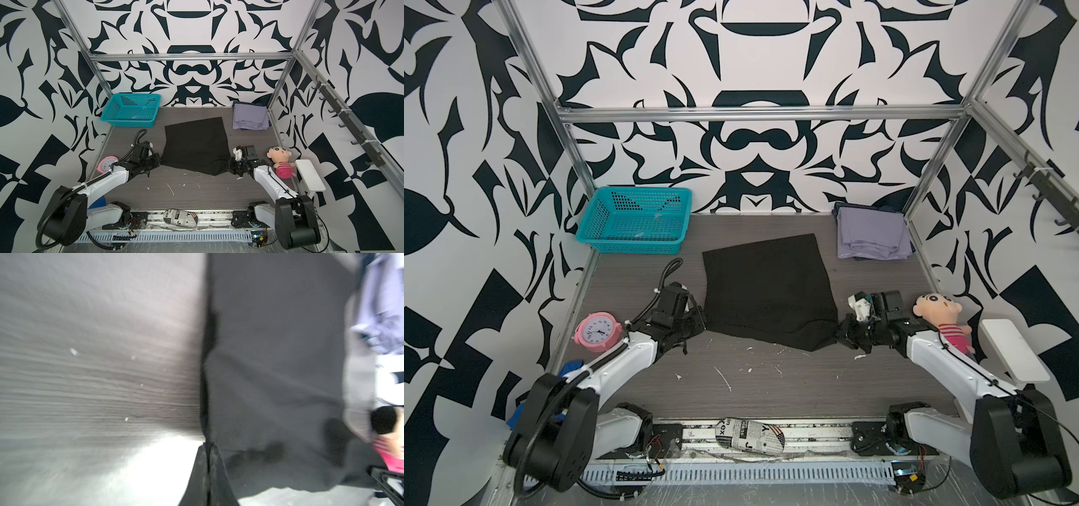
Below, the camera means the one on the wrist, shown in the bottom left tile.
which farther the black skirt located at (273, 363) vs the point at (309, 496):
The point at (309, 496)
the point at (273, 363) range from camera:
0.18 m
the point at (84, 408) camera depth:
0.10 m
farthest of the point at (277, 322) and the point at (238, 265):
The point at (277, 322)
